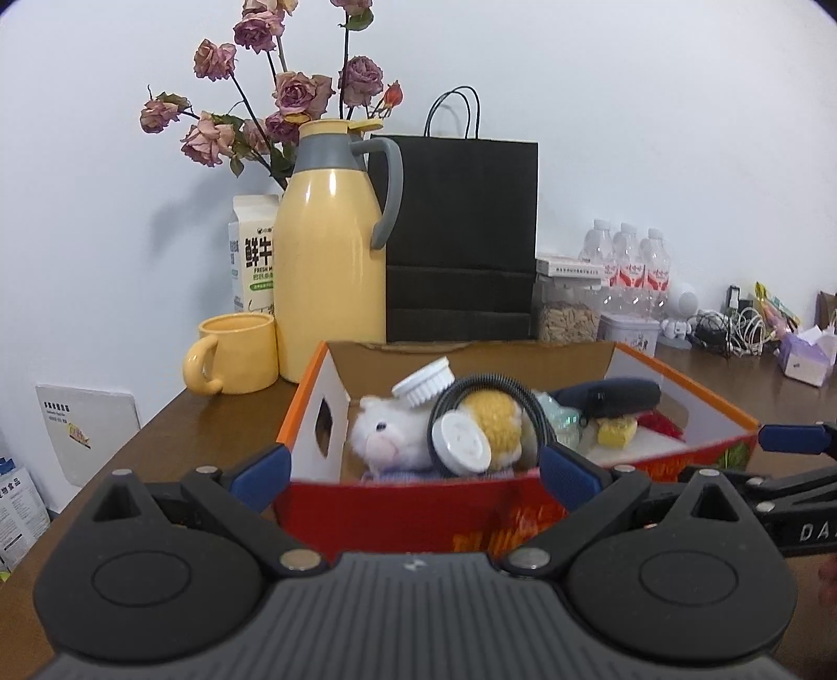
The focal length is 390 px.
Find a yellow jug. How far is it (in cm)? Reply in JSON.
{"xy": [329, 251], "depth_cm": 40.4}
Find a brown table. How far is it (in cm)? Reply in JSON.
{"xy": [208, 418], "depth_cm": 35.6}
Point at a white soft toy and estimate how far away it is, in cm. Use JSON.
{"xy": [387, 434], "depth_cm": 24.1}
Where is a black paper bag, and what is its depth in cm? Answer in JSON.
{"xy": [463, 234], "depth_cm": 54.8}
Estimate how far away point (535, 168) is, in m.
0.506
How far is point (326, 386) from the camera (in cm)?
31.9
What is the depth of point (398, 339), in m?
0.582
